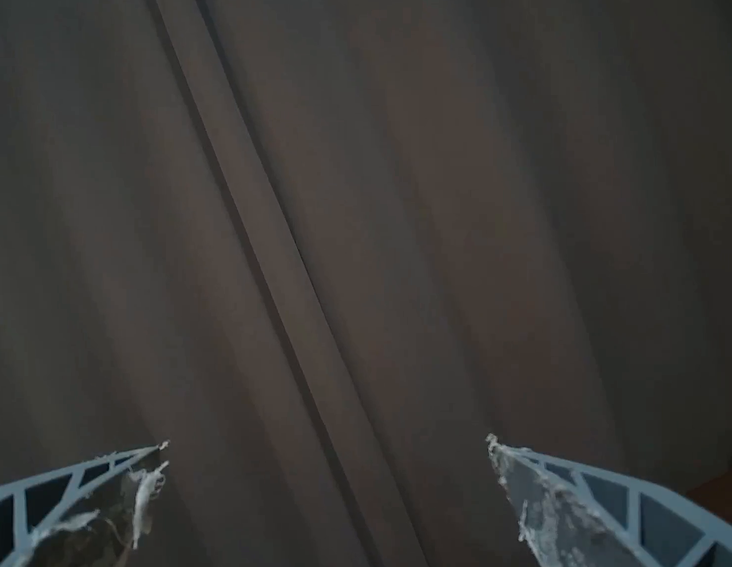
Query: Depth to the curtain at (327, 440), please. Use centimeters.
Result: Roughly 78.0 centimeters from the viewpoint.
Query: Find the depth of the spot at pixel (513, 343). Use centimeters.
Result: Around 80.8 centimeters.
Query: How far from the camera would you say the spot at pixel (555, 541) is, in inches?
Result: Around 3.5 inches.
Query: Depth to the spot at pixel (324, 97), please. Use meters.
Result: Close to 0.767 meters.
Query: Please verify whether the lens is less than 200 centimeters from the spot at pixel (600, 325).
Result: yep
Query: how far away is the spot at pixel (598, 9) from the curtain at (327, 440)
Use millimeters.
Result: My estimate is 856 millimeters.
